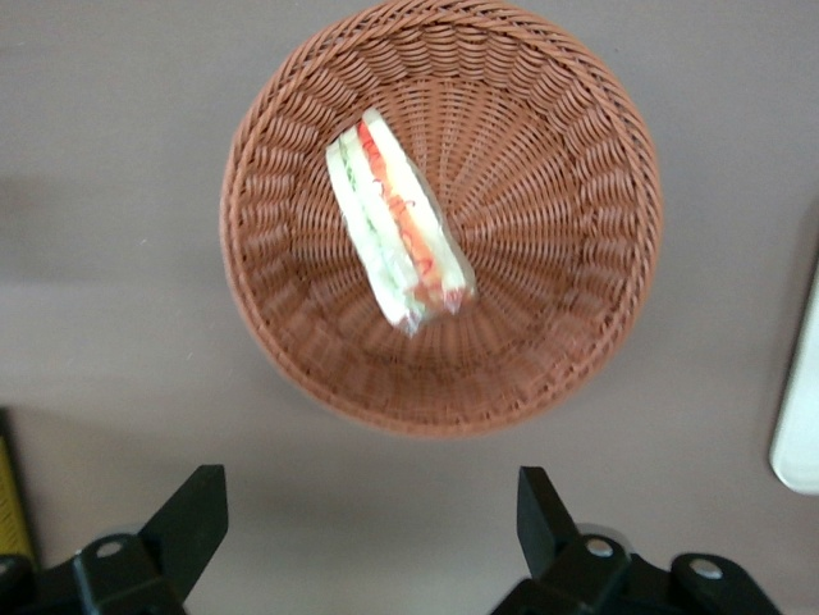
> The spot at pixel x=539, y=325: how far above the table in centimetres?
Its height is 1.8 cm.
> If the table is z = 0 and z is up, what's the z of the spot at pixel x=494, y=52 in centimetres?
Its height is 3.9 cm.
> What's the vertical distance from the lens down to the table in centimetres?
It's 38.5 cm up.
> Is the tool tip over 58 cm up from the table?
no
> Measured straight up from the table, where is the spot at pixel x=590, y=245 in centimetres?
It's 2.1 cm up.
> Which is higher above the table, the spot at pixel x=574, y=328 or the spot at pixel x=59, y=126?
The spot at pixel x=574, y=328 is higher.
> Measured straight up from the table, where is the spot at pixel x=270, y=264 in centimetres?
It's 3.1 cm up.
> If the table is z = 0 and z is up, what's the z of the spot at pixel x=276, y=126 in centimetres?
It's 4.7 cm up.
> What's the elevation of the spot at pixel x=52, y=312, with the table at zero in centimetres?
Its height is 0.0 cm.
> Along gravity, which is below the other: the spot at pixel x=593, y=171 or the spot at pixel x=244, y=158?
The spot at pixel x=593, y=171 is lower.
